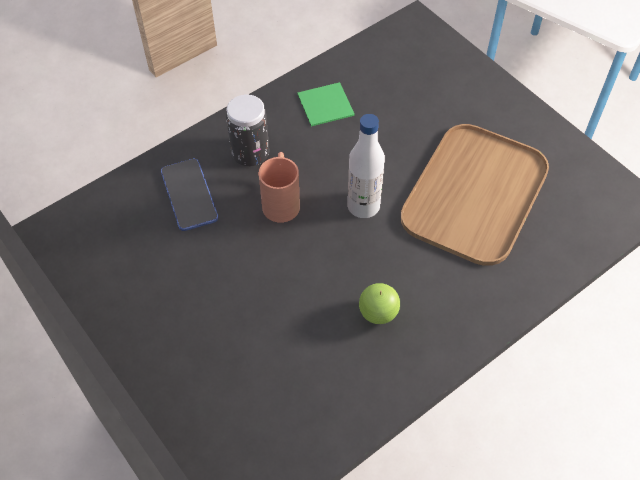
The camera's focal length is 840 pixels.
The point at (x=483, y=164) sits 1.6 meters from the camera.
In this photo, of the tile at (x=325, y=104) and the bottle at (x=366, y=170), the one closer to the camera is the bottle.
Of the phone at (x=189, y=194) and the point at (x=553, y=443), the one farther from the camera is the point at (x=553, y=443).
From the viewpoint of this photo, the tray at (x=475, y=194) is 1.6 meters away.
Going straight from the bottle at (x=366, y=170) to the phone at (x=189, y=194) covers 0.3 meters.
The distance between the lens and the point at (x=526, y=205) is 1.5 meters.
